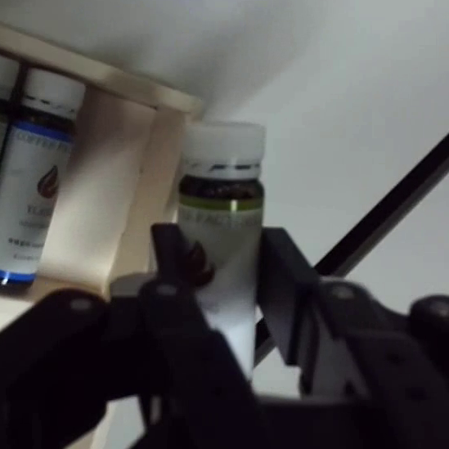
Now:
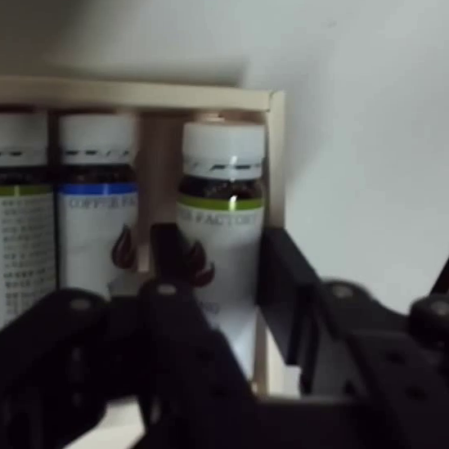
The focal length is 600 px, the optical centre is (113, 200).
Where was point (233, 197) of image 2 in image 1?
moved
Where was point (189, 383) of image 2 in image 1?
on the gripper
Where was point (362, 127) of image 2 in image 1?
[266, 152]
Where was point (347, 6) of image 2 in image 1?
[281, 54]
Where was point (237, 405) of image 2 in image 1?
on the gripper
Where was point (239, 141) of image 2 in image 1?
moved
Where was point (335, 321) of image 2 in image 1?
on the gripper
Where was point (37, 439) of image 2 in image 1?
on the gripper
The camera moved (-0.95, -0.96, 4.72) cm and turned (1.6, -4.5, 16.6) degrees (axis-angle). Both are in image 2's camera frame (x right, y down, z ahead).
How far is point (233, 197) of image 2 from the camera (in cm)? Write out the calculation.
Same point in image 1: it moved, so can't triangulate
Depth ≈ 16.4 cm
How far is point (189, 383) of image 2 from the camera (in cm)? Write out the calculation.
Same point in image 1: it moves with the camera, so can't triangulate
Depth ≈ 9.1 cm
